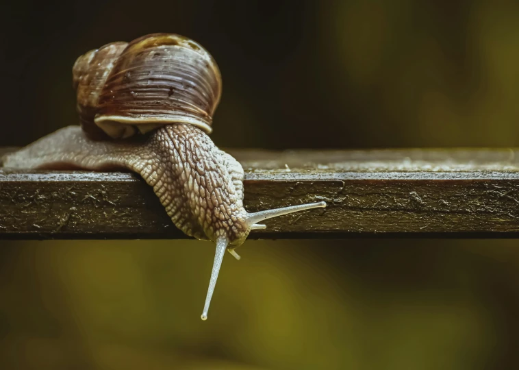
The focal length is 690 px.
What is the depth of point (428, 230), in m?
0.168
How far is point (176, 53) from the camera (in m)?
0.181
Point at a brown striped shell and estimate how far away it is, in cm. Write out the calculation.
Position in the image: (146, 85)
Edge pixels: (77, 94), (220, 77)
Size in pixels = sqrt((220 - 77)^2 + (94 - 77)^2) = 144 px
True size: about 3.8 cm
Depth = focal length * true size / size in pixels = 690 * 3.8 / 144 = 18.2 cm
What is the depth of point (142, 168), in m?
0.171
